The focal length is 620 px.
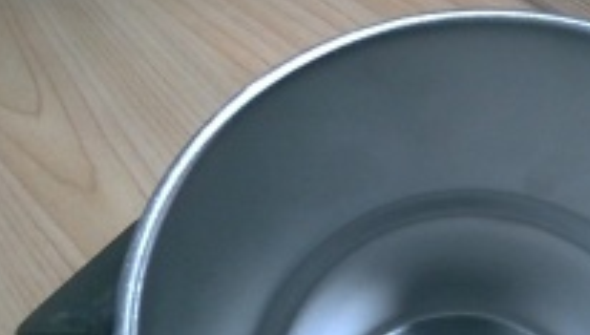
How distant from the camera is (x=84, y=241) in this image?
7.00 inches

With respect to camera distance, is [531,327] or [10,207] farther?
[10,207]

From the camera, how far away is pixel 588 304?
95 mm

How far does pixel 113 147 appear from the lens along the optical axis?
0.198m

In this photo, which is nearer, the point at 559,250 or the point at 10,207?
the point at 559,250

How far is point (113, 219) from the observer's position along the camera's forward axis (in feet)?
0.593

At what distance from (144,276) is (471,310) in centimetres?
6.7

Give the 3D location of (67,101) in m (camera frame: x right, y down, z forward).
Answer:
(-0.070, -0.020, 0.214)

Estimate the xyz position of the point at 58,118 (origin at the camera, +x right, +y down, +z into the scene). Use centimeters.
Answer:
(-7.1, -1.5, 20.9)

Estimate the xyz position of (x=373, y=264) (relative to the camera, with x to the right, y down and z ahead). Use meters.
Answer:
(0.013, 0.016, 0.102)

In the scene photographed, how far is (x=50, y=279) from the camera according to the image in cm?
17.2

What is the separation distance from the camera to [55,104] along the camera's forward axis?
214 millimetres

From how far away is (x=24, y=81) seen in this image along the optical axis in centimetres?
22.4

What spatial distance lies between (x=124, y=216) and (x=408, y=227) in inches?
4.09

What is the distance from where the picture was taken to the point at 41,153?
201 millimetres

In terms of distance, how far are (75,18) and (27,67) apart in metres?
0.026

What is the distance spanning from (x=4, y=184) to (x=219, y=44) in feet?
0.255

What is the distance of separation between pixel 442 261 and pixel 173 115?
12.0 centimetres

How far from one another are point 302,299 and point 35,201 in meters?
0.118

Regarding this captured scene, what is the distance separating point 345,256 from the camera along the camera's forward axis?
9.9cm
